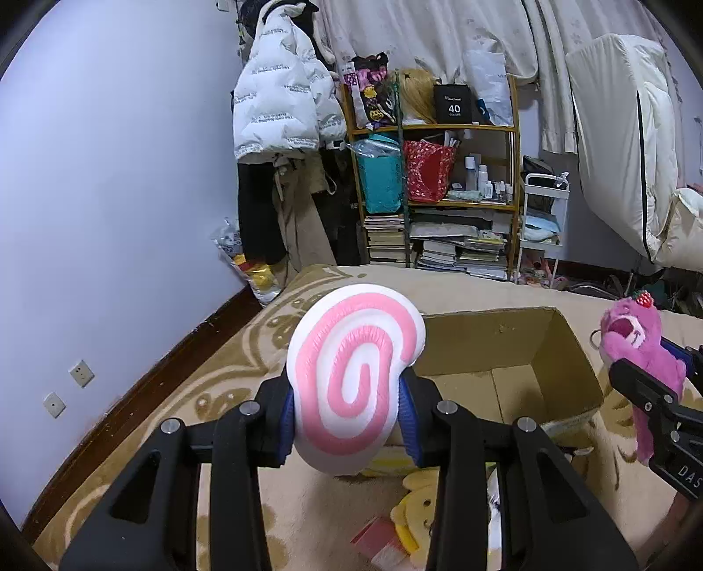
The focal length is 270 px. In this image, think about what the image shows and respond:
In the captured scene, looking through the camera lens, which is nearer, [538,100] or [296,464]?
[296,464]

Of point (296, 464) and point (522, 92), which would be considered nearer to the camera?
point (296, 464)

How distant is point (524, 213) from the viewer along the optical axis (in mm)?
866

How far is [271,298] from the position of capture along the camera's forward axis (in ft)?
4.167

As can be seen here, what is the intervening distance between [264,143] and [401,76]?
0.621 meters

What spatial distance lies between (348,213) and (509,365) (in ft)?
3.408

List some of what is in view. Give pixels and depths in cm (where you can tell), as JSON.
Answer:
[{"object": "beige patterned carpet", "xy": [198, 395], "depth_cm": 36.9}, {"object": "pink spiral", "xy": [354, 378], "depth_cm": 9.2}, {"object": "white trolley", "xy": [541, 220], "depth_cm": 89.7}, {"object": "yellow plush", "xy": [418, 496], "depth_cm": 17.5}, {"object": "open cardboard box", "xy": [567, 352], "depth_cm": 22.6}, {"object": "bear", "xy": [637, 352]}]

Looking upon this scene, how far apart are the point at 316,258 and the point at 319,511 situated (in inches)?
42.85

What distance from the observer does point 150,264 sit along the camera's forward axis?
87.7cm

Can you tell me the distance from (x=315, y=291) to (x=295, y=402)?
51.7cm

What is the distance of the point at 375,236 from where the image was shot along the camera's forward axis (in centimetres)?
116.9

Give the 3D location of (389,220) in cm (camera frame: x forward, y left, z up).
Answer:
(109.9, -17.2, 27.9)

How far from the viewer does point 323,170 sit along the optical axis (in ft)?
3.655

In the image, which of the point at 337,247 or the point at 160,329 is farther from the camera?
the point at 337,247

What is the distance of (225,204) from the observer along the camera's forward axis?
1.144m

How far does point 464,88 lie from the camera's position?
2.449 feet

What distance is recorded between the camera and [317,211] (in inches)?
46.17

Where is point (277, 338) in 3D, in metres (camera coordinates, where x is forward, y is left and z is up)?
(0.478, 0.129, -0.093)
